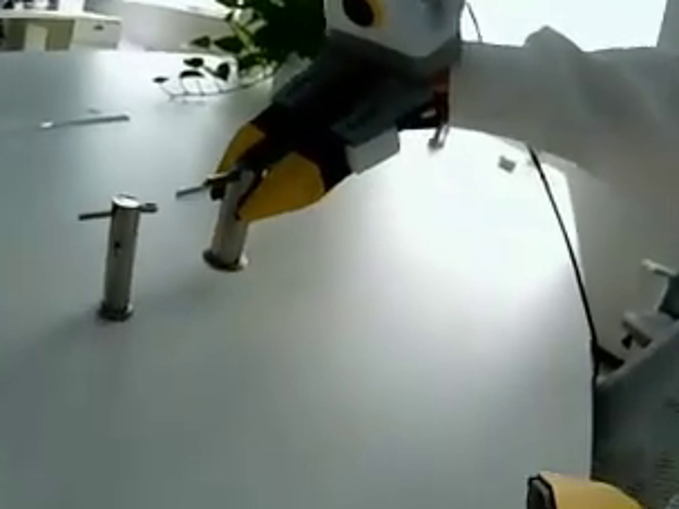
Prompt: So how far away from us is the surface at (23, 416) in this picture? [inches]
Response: 5.7 in

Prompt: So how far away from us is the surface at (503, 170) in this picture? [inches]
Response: 45.0 in

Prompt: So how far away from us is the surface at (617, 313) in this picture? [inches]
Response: 87.3 in

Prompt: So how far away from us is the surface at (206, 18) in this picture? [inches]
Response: 120.8 in

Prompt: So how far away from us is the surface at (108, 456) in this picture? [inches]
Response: 5.8 in

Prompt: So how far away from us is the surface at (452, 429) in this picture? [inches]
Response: 9.1 in

